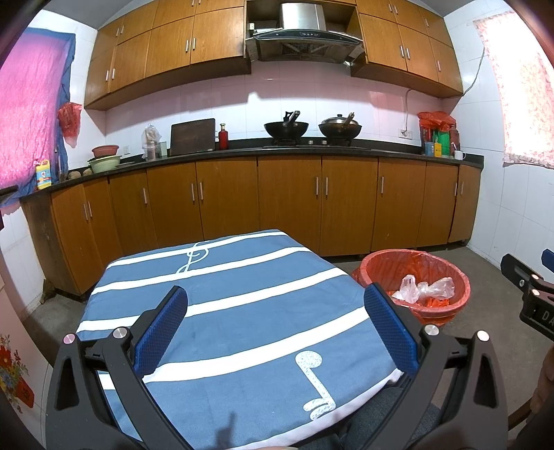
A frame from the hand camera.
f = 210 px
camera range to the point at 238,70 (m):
1.387
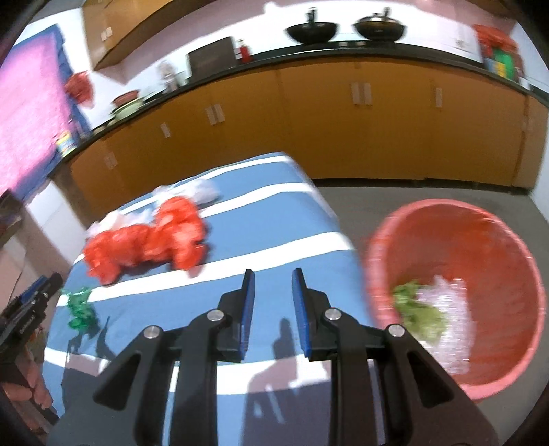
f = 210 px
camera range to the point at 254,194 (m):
0.349
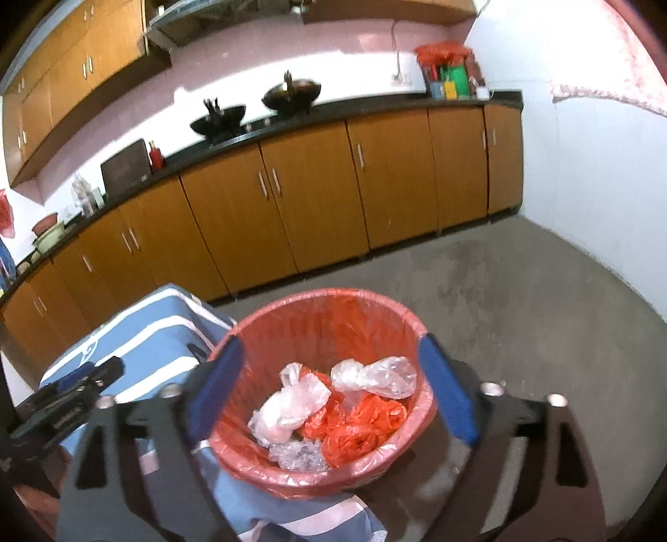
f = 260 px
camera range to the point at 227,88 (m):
1.168
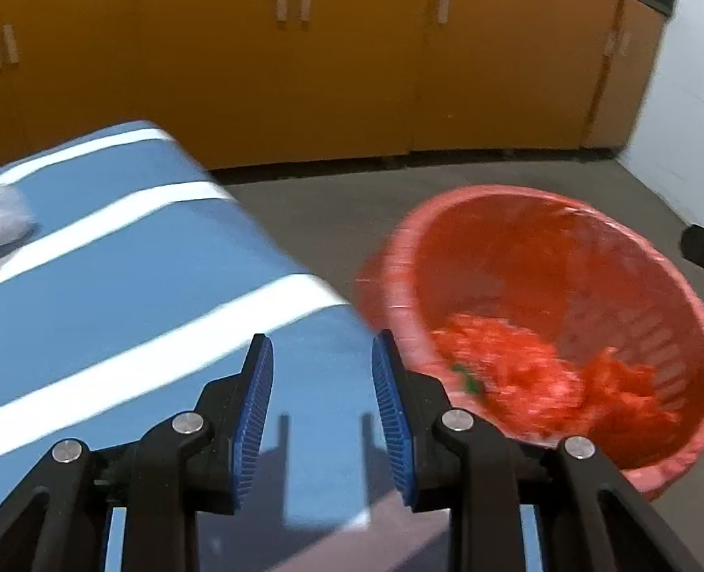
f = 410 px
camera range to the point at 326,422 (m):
0.182
